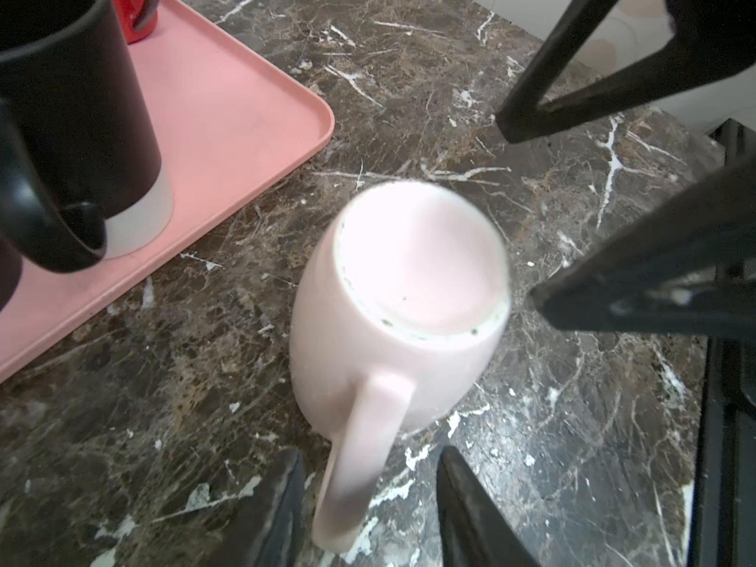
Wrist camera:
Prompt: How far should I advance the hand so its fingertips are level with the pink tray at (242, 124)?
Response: 20.6 cm

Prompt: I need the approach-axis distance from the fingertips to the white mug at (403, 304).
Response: 0.8 cm

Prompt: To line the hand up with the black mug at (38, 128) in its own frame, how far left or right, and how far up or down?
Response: 11.0 cm to the left, 8.4 cm up

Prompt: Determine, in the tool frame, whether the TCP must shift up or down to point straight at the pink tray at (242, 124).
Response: up

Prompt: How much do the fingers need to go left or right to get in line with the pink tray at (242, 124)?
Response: 9.3 cm to the left

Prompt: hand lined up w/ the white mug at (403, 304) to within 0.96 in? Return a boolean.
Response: false

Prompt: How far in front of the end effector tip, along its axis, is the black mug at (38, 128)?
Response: 5.7 cm

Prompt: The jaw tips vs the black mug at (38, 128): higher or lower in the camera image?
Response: lower

